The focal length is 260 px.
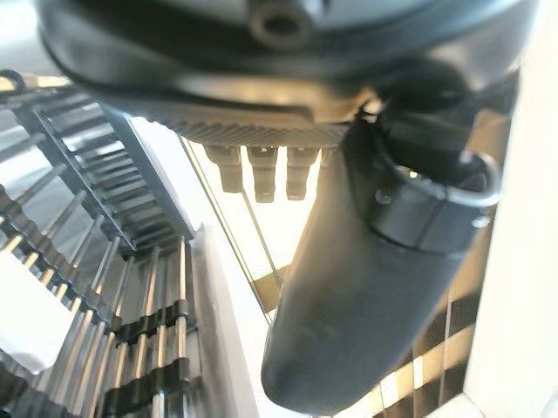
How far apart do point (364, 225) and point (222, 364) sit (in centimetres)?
19.0

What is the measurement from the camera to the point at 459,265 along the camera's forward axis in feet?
0.209

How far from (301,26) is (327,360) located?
3.38 inches

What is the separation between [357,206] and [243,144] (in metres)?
0.037

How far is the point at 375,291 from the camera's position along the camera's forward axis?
0.068m

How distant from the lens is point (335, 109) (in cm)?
5.6

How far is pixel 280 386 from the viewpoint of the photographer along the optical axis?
0.098 metres

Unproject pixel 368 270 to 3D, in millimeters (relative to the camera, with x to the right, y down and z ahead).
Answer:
(19, 12, 65)

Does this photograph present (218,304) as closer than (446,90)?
No

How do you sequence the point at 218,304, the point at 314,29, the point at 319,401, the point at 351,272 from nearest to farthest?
the point at 314,29 → the point at 351,272 → the point at 319,401 → the point at 218,304

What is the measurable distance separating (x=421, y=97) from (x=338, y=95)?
16mm

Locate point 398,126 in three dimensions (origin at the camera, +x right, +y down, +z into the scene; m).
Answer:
(0.022, -0.019, 0.055)

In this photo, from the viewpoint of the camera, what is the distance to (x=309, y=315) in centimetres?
7.7

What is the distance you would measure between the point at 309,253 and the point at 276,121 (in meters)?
0.035

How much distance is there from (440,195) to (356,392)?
73 mm

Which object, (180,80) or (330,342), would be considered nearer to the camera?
(180,80)

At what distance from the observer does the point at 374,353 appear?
0.261 feet

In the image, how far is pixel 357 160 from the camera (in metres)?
0.059

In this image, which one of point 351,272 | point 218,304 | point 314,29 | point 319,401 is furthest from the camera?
point 218,304

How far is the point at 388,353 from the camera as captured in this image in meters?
0.079

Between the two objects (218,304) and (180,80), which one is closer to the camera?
(180,80)

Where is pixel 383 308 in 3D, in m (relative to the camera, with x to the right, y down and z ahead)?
(0.024, 0.023, 0.070)

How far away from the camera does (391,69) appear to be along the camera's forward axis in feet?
0.152
